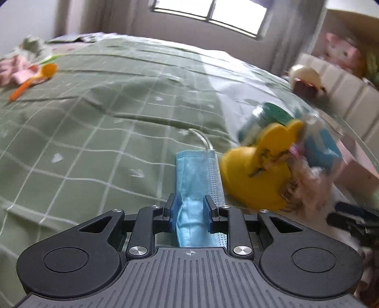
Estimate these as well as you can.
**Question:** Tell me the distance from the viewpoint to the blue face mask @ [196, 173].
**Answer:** 180 mm

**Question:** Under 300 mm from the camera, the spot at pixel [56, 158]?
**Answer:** yes

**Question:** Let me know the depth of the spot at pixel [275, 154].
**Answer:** 143 mm

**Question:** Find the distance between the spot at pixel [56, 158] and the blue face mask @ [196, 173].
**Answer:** 153 mm

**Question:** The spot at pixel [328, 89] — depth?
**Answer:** 794 mm

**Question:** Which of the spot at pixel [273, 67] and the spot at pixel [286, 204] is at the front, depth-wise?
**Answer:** the spot at pixel [286, 204]

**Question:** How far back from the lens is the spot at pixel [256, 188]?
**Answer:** 169 mm

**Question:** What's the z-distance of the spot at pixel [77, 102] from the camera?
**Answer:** 211 mm

